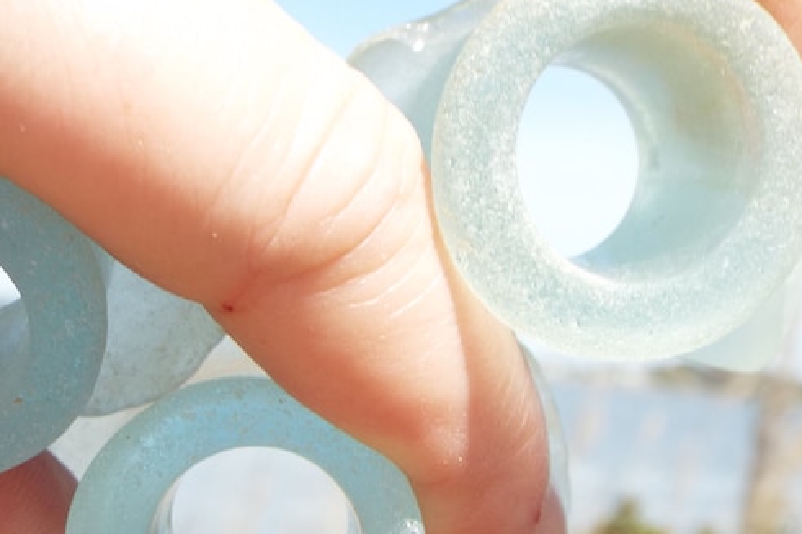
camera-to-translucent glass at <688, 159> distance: 156 millimetres
